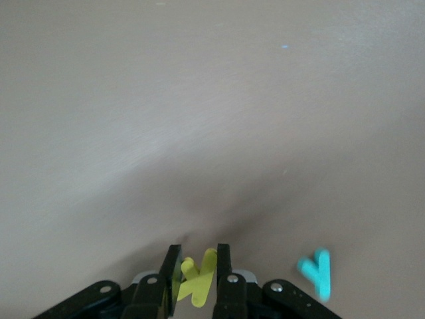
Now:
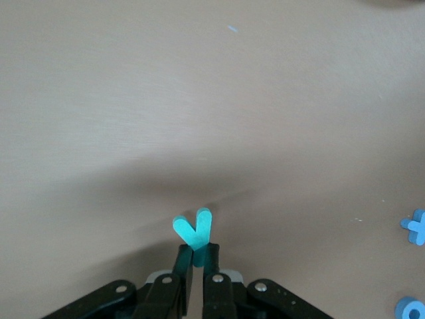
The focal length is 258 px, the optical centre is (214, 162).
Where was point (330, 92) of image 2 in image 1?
[386, 80]
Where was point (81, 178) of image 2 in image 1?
[181, 214]
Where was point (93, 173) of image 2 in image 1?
[191, 207]
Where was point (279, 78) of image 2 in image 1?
[335, 80]
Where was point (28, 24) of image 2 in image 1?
[111, 90]
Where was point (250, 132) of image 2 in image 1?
[321, 137]
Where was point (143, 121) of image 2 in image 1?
[224, 150]
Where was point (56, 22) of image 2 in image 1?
[133, 81]
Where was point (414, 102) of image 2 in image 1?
out of view
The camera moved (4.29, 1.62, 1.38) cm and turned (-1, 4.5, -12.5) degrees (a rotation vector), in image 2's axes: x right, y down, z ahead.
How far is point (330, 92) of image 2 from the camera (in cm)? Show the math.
Match in image 1: (386, 80)
Lens distortion: small
Corrected for the turn = (386, 80) rotated by (1, -4.5, 12.5) degrees = (372, 115)
Shift in x = 372 - 330 = 42 px
Pixels from centre = 372 - 214 = 158 px
Depth = (focal length × move right - pixels from centre × move ahead) / shift = (258 × 4.29 - 158 × 1.38) / 42 = (1106.82 - 218.04) / 42 = 888.78 / 42 = 21.2 cm
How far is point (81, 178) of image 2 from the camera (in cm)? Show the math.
Match in image 1: (181, 214)
Lens distortion: small
Corrected for the turn = (181, 214) rotated by (1, -4.5, 12.5) degrees = (150, 199)
Shift in x = 150 - 81 = 69 px
Pixels from centre = 150 - 214 = -64 px
Depth = (focal length × move right - pixels from centre × move ahead) / shift = (258 × 4.29 - (-64) × 1.38) / 69 = (1106.82 - (-88.32)) / 69 = 1195.14 / 69 = 17.3 cm
